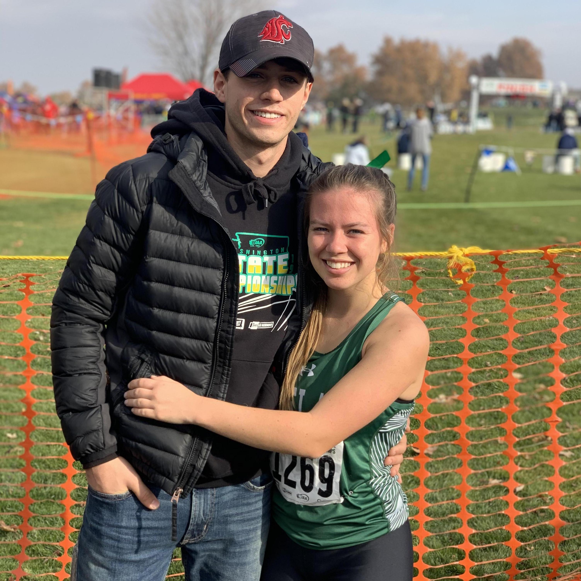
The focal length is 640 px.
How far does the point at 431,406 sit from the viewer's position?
16.2 ft

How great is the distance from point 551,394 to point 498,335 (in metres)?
2.25

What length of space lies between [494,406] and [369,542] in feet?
9.65

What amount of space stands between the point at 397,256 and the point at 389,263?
2.18ft

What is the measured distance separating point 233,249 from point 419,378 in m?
0.72

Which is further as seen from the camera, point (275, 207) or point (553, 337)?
point (553, 337)

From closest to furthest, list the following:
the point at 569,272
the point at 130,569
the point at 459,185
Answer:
the point at 130,569
the point at 569,272
the point at 459,185

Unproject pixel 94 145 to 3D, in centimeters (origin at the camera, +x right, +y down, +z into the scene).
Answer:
(-738, -546, 2405)

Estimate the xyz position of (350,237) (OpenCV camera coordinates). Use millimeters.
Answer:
(192, -169, 2043)

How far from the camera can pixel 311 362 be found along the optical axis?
2.11 meters

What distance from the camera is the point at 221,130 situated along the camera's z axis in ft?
7.06

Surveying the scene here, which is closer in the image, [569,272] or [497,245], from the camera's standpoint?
[569,272]

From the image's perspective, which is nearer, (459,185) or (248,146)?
(248,146)

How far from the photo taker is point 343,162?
16.6m

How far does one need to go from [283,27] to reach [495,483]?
10.5ft

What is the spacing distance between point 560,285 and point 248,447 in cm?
198

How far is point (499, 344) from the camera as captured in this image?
3.47m

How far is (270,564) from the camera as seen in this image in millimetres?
2211

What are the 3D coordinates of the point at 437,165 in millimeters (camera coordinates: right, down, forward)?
(5747, -4865, 24859)

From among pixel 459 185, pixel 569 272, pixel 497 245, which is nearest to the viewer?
pixel 569 272

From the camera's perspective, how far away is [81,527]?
2602mm

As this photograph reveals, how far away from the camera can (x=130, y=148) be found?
72.7 feet

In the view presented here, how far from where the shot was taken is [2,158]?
2317cm
